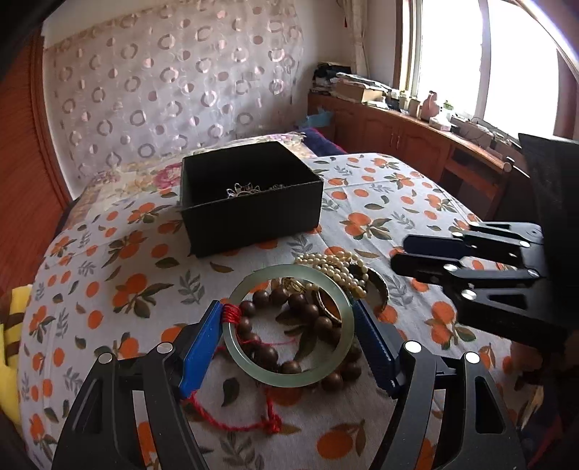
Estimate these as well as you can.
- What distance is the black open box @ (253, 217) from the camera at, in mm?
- Roughly 191 mm
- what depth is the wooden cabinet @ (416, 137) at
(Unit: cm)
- Roughly 109.6 cm
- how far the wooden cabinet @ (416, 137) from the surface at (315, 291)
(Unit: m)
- Roughly 1.401 m
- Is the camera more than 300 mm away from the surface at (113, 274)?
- No
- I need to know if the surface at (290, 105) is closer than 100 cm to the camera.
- No
